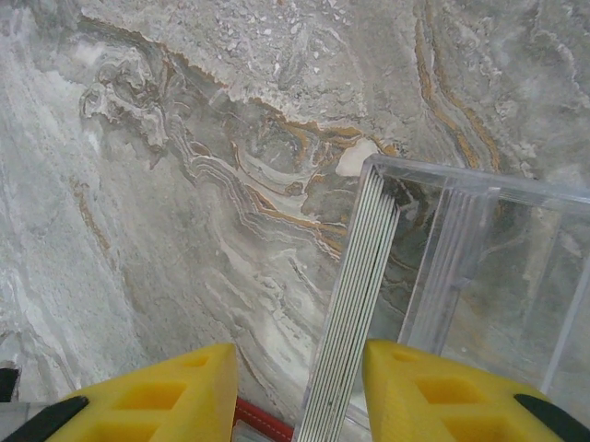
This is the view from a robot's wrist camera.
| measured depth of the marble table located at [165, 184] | 21.2 centimetres |
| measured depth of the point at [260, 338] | 17.5 centimetres |
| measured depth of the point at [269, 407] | 17.2 centimetres |
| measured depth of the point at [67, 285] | 27.1 centimetres |
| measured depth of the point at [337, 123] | 15.3 centimetres |
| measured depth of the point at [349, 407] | 15.0 centimetres |
